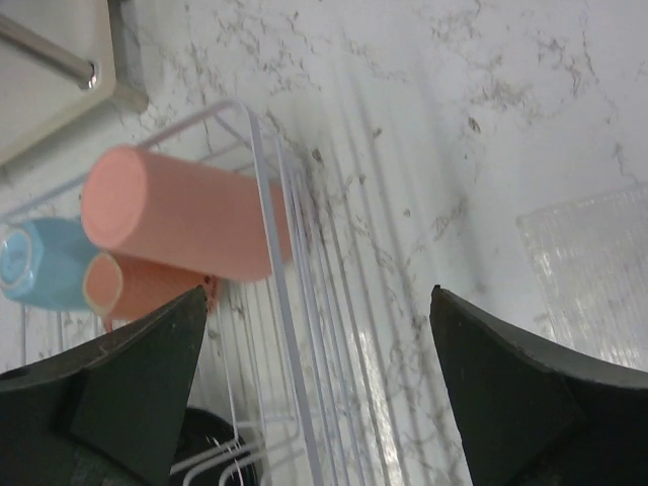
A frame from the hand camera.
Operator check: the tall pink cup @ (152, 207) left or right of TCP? Left.
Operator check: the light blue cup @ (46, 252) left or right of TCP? Left.
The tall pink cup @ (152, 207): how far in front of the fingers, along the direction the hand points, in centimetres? Approximately 7 cm.
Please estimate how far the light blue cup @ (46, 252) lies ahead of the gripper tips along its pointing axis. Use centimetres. Approximately 10 cm.
